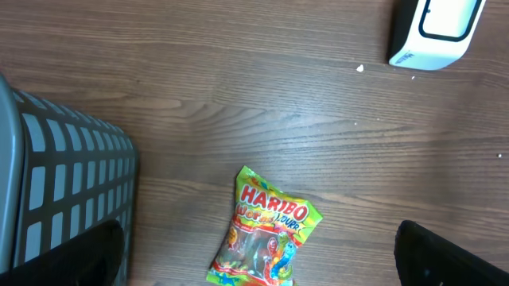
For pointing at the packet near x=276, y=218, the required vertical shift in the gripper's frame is down.
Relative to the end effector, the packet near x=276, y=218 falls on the right.
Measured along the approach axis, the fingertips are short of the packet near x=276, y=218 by 22 centimeters.
